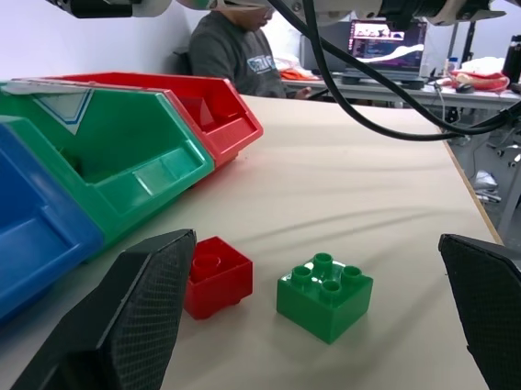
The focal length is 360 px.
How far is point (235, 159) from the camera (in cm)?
38.5
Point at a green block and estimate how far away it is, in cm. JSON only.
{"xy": [325, 294], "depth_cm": 15.7}
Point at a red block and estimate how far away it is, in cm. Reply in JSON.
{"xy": [221, 274], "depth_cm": 16.5}
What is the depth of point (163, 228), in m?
0.244
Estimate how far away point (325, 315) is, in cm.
15.6
